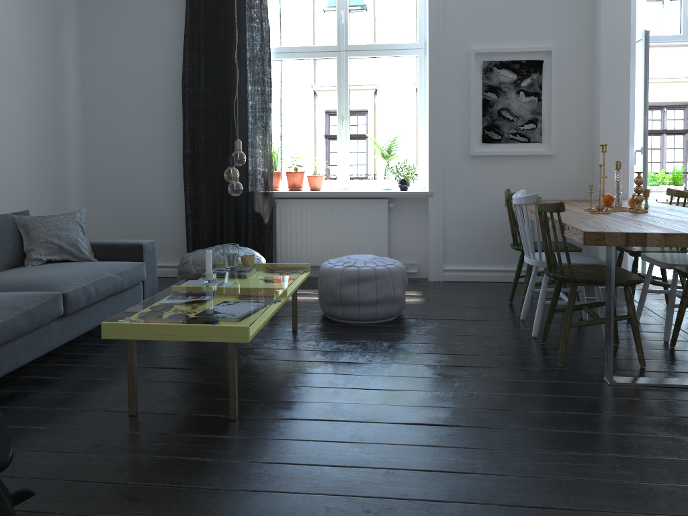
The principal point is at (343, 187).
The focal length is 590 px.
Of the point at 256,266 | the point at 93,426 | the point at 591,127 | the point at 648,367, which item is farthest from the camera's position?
the point at 256,266

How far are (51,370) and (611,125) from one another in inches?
166

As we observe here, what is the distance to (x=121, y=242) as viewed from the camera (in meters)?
4.09

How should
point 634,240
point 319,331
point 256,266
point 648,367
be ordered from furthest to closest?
point 256,266, point 319,331, point 648,367, point 634,240

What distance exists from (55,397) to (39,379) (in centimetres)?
30

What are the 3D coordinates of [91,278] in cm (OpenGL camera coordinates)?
(-146, -52, -341)

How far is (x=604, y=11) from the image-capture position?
4646 millimetres

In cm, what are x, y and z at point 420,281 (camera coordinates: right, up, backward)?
(65, -81, -505)

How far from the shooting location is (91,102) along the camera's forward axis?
538 centimetres

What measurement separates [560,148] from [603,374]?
8.13 feet

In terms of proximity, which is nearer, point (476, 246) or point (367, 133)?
point (476, 246)

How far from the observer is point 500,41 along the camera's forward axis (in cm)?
494

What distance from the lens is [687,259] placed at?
3.49 m

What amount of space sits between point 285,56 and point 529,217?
3.06 m

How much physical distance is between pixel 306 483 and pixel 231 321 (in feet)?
24.2

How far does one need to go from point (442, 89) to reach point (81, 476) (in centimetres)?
390

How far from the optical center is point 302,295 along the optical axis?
4.55 meters

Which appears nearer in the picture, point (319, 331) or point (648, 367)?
point (648, 367)

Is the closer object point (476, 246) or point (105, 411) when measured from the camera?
point (105, 411)

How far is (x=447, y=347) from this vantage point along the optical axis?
10.7 feet

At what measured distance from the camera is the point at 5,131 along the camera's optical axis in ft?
14.3

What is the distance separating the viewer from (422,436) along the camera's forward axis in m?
2.21

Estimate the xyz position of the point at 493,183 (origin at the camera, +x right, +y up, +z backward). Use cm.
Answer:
(126, 4, -500)
